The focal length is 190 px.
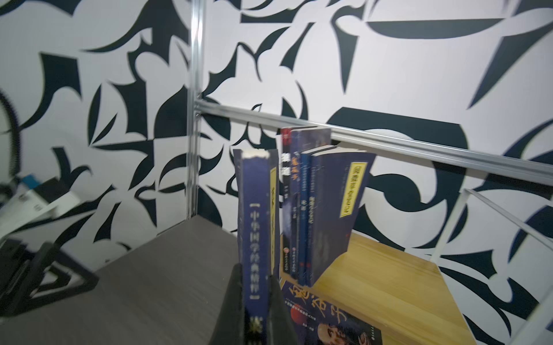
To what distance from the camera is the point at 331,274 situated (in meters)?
0.314

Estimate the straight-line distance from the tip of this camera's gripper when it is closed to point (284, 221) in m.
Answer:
0.190

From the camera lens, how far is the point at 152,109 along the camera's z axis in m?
0.574

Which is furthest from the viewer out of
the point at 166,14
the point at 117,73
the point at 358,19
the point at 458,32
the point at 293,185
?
the point at 166,14

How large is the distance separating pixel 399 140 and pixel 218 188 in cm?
58.1

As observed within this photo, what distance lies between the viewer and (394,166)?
0.459 m

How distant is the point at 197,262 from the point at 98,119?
43.1 cm

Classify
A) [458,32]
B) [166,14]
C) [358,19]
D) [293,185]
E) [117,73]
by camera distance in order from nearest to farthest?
[293,185], [458,32], [358,19], [117,73], [166,14]

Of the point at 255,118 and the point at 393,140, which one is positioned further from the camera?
the point at 255,118

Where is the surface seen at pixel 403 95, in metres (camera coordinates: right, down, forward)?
(0.300, -0.160, 0.417)

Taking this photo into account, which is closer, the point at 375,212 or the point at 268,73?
the point at 375,212

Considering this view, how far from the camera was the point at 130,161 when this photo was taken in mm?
563

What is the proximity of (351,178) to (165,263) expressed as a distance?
53.0cm

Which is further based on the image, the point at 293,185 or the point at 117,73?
the point at 117,73

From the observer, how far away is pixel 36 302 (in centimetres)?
21.0

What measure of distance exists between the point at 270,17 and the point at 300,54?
12.4cm

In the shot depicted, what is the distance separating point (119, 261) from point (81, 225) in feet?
0.423

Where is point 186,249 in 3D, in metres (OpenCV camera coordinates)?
(-0.242, 0.219, 0.602)

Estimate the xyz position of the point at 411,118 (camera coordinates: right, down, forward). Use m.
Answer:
(0.320, -0.114, 0.421)

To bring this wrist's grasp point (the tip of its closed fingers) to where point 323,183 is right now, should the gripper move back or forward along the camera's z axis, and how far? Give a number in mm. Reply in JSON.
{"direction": "forward", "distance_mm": 176}

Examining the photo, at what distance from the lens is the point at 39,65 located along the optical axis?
36.6 centimetres

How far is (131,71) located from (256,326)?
2.055 feet

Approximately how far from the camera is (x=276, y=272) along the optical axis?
0.381ft

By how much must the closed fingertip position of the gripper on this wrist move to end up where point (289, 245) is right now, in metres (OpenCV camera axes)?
(0.038, 0.047, 0.191)

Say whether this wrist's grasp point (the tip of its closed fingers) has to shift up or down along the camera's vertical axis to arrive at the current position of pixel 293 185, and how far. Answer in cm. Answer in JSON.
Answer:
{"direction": "up", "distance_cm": 3.7}

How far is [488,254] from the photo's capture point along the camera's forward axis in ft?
1.354

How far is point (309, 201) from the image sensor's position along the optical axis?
260 millimetres
